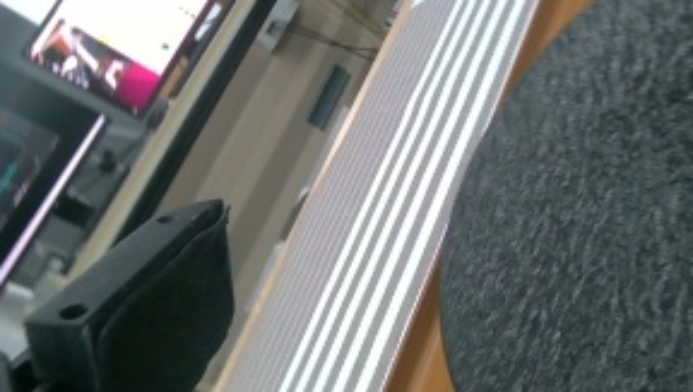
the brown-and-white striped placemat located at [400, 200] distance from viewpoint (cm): 34
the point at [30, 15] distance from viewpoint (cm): 185
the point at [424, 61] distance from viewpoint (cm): 42
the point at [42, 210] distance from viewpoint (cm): 163
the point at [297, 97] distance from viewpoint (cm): 157
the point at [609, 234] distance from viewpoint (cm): 16
